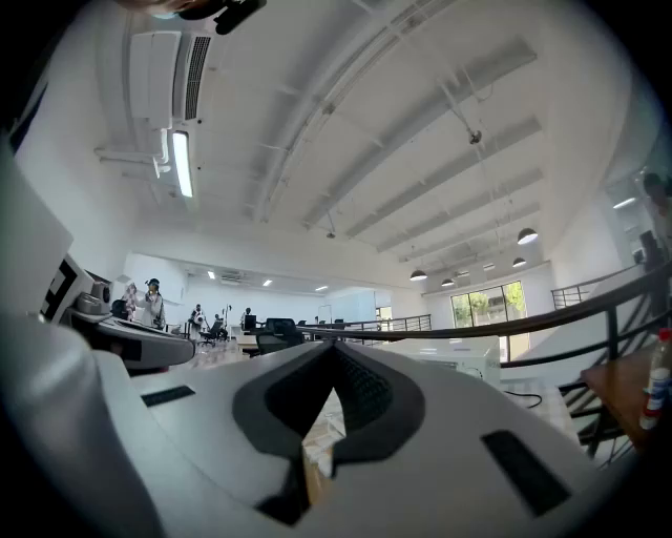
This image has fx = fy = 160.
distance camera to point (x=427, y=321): 5.57 meters
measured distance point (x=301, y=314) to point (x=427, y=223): 4.97 meters
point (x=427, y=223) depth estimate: 4.16 meters
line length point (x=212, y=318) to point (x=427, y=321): 7.86 meters
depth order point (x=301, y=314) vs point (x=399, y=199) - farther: point (x=301, y=314)
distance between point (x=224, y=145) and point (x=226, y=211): 1.83 meters
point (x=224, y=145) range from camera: 1.79 meters
